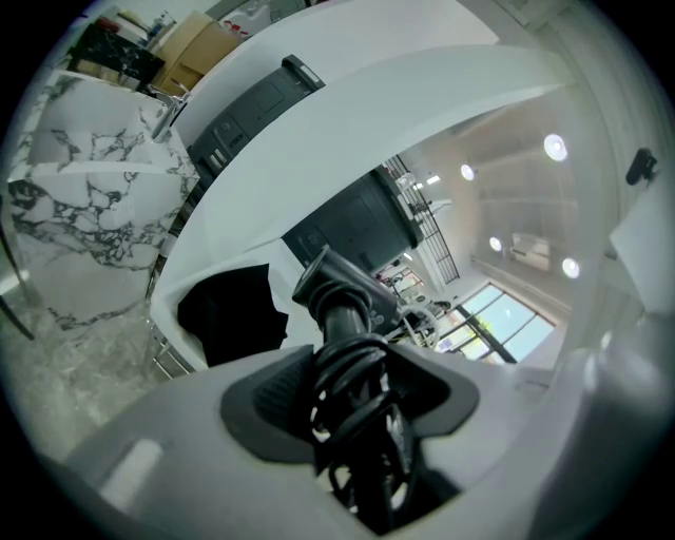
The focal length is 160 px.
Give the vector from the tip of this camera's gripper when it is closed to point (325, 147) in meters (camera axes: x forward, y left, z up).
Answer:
(0.208, 0.051, 0.341)

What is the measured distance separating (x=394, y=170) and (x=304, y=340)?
22.241 feet

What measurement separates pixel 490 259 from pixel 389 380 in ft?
25.842

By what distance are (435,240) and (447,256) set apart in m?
0.929

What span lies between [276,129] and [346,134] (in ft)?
0.584

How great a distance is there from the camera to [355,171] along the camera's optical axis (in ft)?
1.443

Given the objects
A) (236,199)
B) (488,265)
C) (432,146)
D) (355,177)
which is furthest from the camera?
(488,265)

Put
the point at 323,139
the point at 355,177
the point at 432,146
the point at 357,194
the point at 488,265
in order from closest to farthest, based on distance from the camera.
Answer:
the point at 323,139, the point at 355,177, the point at 357,194, the point at 432,146, the point at 488,265

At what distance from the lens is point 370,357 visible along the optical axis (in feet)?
0.310

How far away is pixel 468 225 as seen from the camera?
513.6 centimetres

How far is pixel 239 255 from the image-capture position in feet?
1.204

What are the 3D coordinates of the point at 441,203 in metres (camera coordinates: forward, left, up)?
(5.145, -3.652, 2.488)

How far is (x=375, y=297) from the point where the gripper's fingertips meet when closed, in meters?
0.056

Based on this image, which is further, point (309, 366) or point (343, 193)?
point (343, 193)

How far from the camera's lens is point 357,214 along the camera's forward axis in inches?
30.29

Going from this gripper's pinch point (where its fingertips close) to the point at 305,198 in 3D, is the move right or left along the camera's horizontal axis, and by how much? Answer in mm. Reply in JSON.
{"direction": "left", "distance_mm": 107}

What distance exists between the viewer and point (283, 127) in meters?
0.303

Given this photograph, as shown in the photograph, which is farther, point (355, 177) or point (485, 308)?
point (485, 308)

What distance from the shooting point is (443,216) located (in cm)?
535.7

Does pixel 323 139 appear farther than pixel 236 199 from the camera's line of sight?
No

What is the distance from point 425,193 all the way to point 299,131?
6.559 m

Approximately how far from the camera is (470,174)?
397.4cm

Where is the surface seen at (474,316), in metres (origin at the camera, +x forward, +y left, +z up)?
(4.738, -4.777, -1.743)

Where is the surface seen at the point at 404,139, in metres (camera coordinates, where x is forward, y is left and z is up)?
(0.371, -0.177, 0.379)

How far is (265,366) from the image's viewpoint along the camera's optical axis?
0.076 meters

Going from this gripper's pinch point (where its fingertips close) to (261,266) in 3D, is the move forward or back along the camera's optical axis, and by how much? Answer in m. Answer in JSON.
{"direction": "forward", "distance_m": 0.280}

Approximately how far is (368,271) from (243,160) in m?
0.754
